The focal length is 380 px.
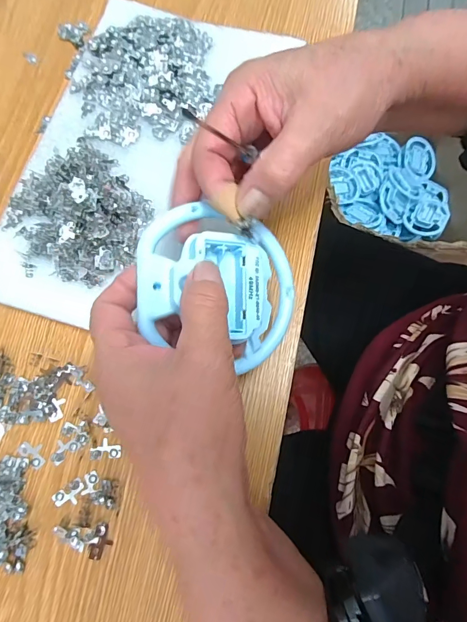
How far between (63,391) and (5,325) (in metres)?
0.07

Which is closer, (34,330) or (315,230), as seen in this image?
(34,330)

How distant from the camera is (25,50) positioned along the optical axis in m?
0.36

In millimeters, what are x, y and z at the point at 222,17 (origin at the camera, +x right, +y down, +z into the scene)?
(-11, -284, 389)

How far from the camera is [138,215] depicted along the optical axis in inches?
11.62

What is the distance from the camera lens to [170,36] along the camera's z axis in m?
0.35

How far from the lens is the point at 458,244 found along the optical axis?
0.67m

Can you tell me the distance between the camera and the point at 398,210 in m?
0.97

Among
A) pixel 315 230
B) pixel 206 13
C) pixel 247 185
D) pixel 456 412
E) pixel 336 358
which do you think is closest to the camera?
pixel 247 185

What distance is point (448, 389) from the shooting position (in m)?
0.25

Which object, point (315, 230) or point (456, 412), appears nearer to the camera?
point (456, 412)

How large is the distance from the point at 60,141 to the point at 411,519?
39.8cm

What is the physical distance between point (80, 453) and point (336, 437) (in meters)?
0.23

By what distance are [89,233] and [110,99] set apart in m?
0.13

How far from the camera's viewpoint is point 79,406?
256mm

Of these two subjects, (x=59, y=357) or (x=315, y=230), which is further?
(x=315, y=230)

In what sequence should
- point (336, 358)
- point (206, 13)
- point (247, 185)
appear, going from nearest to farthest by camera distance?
1. point (247, 185)
2. point (206, 13)
3. point (336, 358)

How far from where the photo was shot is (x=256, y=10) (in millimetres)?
391

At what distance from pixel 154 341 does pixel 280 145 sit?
12.0 cm

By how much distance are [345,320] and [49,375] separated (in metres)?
0.45

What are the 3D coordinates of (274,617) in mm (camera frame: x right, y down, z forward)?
(17, 128, 149)

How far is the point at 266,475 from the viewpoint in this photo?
0.25 m

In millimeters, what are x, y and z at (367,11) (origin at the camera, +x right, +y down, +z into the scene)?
(492, -1094, 1481)
